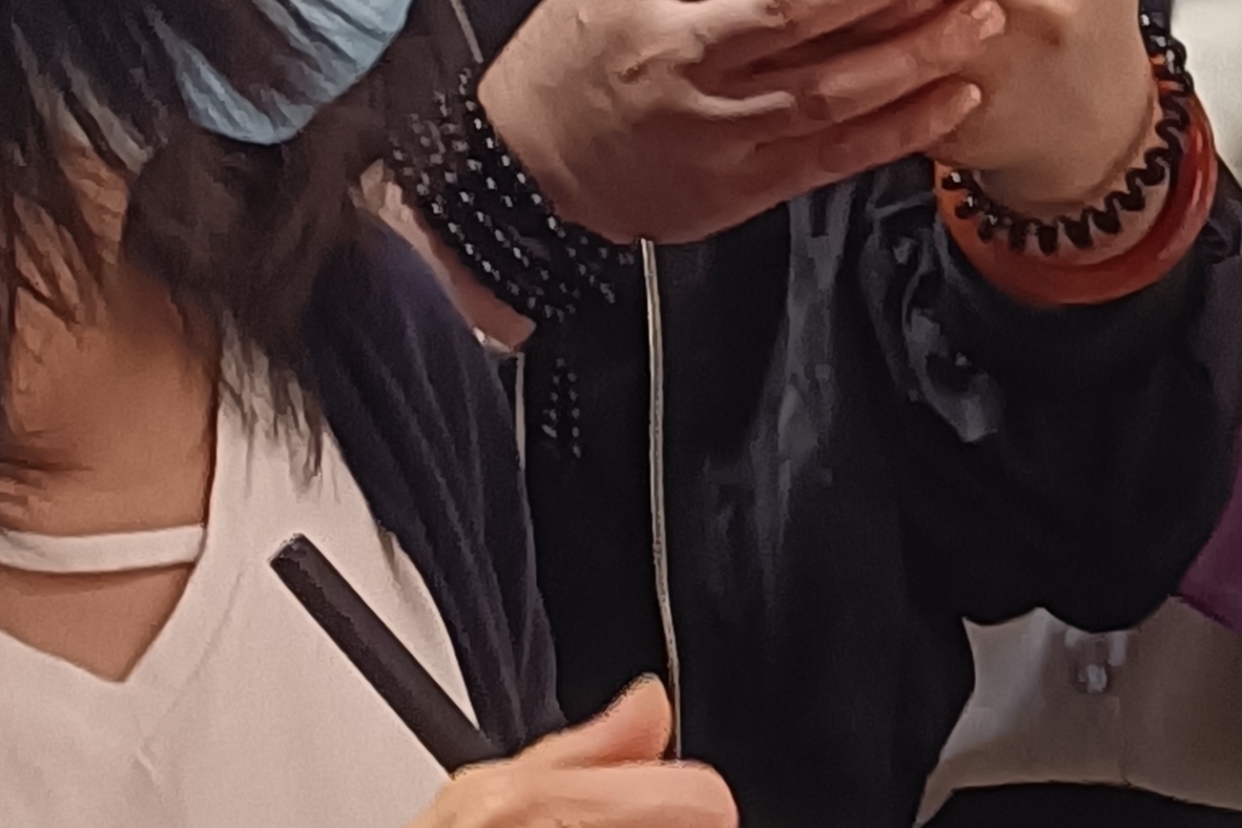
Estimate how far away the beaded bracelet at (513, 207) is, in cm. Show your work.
Edges: (424, 114), (596, 304)
Actual span: about 7.5 cm
Span in pixels = sqrt((596 - 424)^2 + (304 - 114)^2) = 256 px
Focal length: about 4950 px
Depth = focal length * actual span / span in pixels = 4950 * 7.5 / 256 = 145.0 cm
